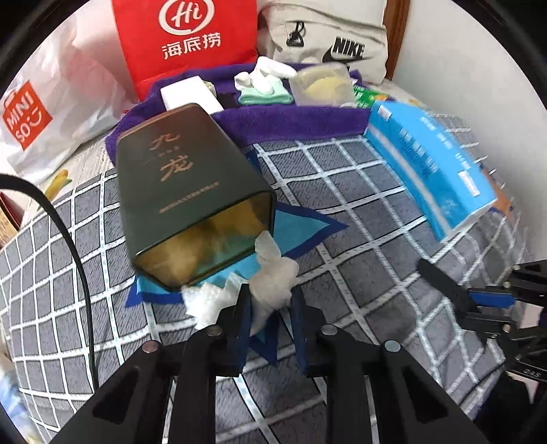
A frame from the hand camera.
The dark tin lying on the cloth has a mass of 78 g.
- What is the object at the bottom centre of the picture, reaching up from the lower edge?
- A black robotic gripper
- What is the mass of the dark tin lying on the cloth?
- 78 g
- distance from camera to pixel [210, 354]? Roughly is fine. Answer in a sentence.
- I'd estimate 67 millimetres.
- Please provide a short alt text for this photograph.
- A black gripper holds crumpled white paper above a checked cloth, with various containers and bags nearby.
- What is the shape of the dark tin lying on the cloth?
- The tin is a rectangular box with rounded corners.
- From the camera, how far is the tipped dark green tin near [191, 191]? Roughly is fine. Answer in a sentence.
- It's roughly 93 millimetres from the lens.
